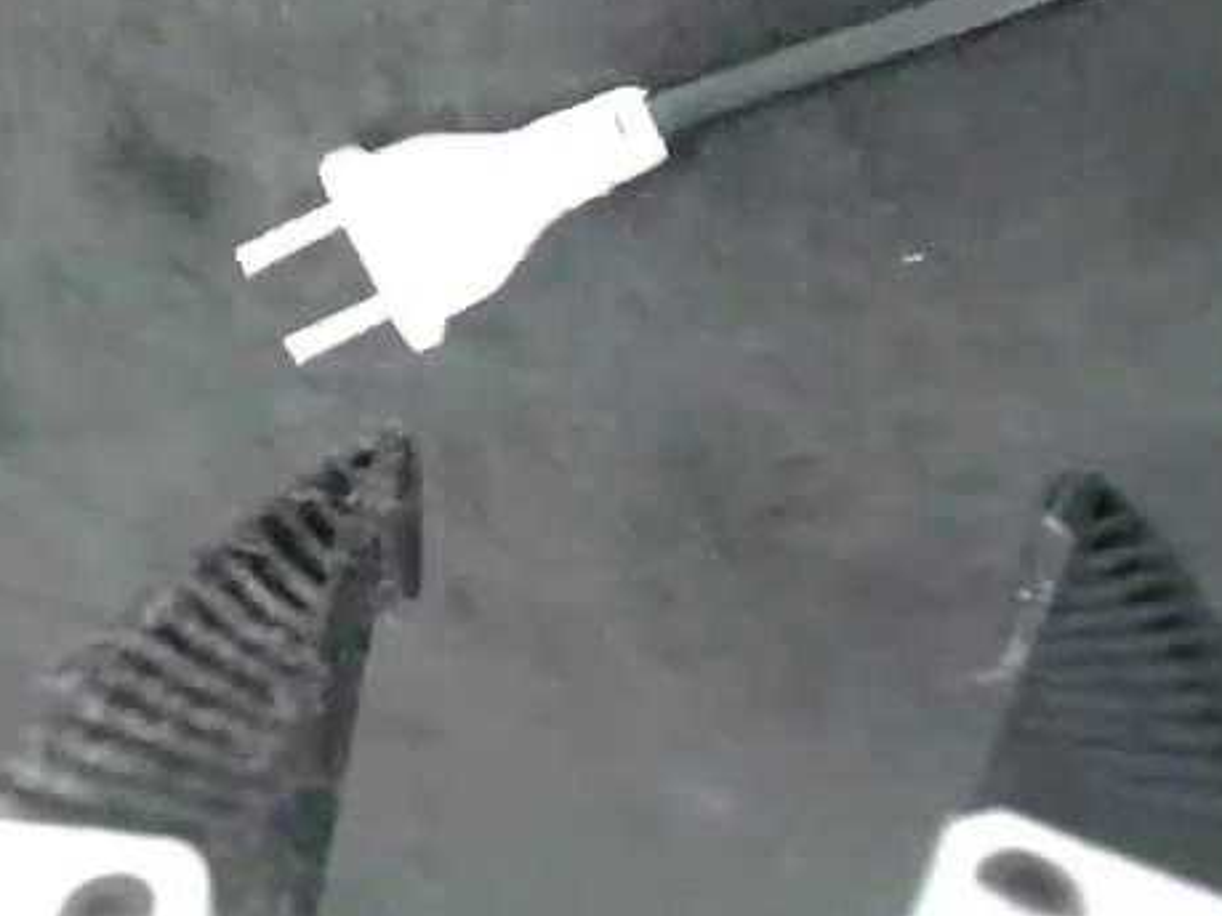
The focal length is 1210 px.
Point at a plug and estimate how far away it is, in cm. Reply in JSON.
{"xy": [443, 211], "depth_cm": 14.7}
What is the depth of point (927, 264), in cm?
14.8
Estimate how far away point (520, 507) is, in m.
0.17
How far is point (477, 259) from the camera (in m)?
0.15
